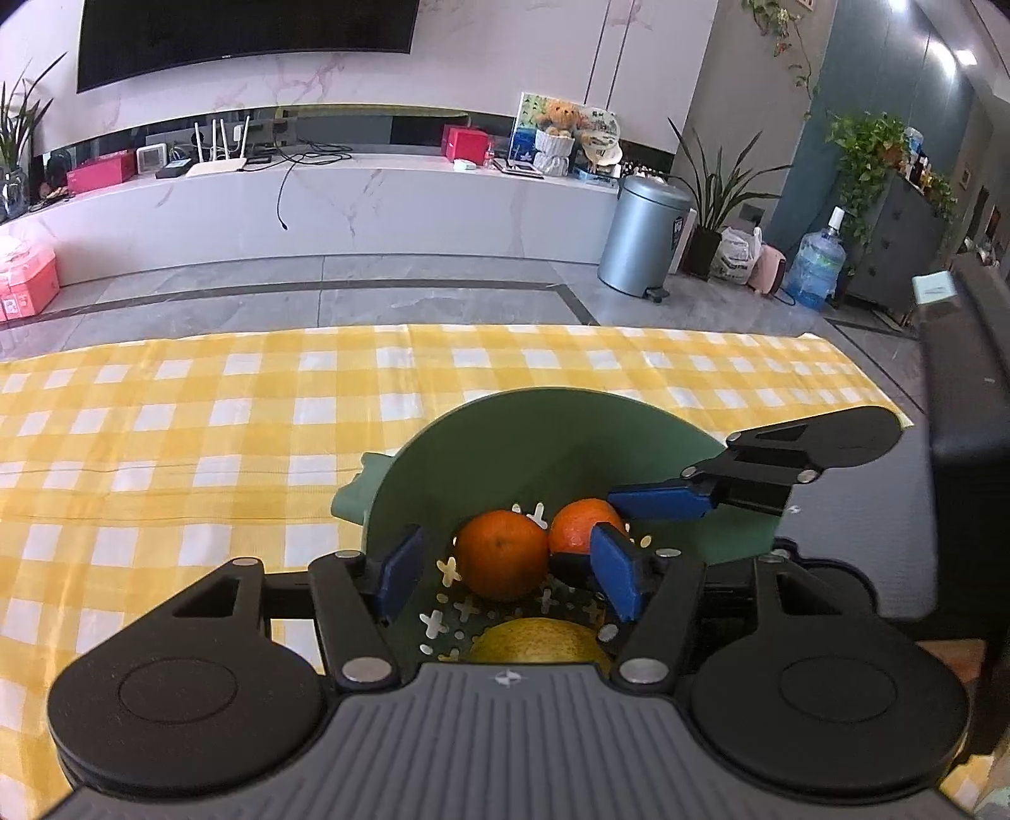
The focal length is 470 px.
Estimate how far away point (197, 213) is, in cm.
111.9
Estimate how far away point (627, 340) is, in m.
0.456
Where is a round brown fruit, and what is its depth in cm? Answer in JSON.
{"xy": [503, 550], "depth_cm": 20.7}
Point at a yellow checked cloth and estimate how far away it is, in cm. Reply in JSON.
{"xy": [152, 462], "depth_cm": 24.0}
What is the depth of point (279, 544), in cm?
22.5
